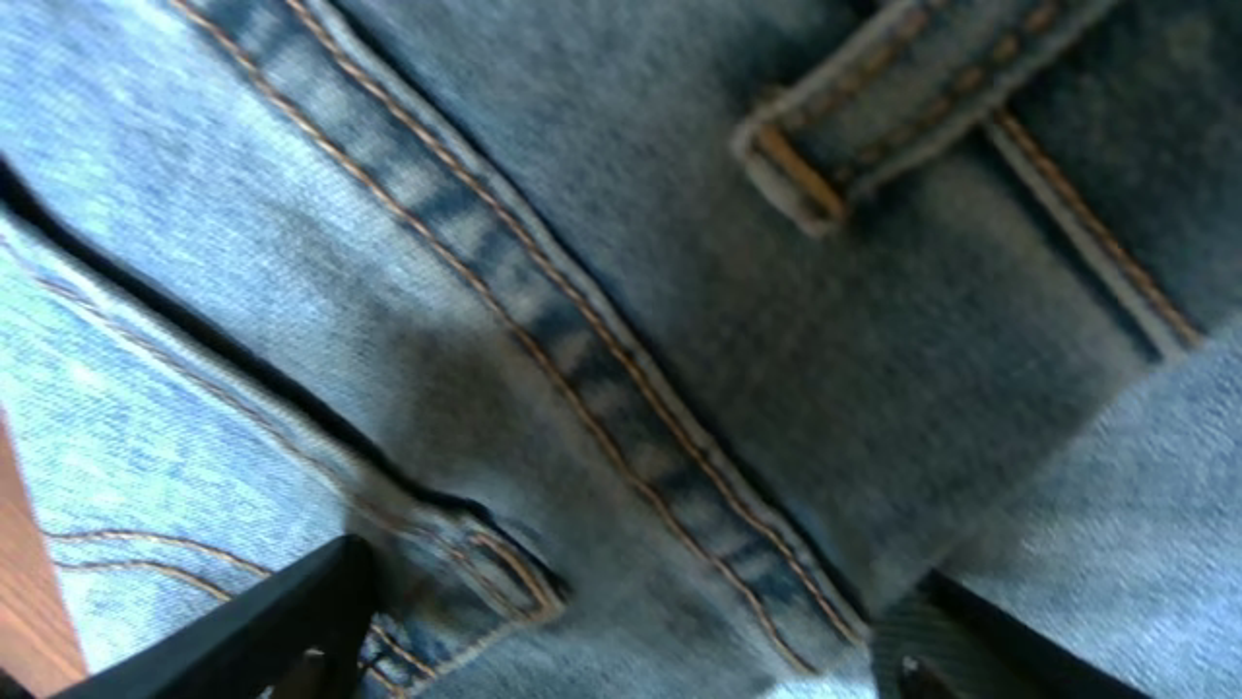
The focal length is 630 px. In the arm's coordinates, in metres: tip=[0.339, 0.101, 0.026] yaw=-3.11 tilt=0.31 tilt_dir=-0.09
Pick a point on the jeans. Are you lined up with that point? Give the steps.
Jeans: at (567, 309)
Where the gripper would land: (616, 573)
Error right in the image ≈ -0.006 m
Error up in the image ≈ 0.042 m
Image right, in the arm's axes = (cos(yaw), sin(yaw)) = (cos(-3.11), sin(-3.11)) = (-1.000, -0.032)
Image up, in the arm's axes = (-sin(yaw), cos(yaw)) = (0.032, -1.000)
Move = error right * image right + error up * image up = -0.006 * (-1.000, -0.032) + 0.042 * (0.032, -1.000) = (0.007, -0.042) m
Target = tip + move = (0.339, 0.101) + (0.007, -0.042) = (0.346, 0.059) m
Length of the move = sqrt(0.007^2 + (-0.042)^2) = 0.043 m
Lined up (within 0.02 m)? 0.043 >= 0.02, so no
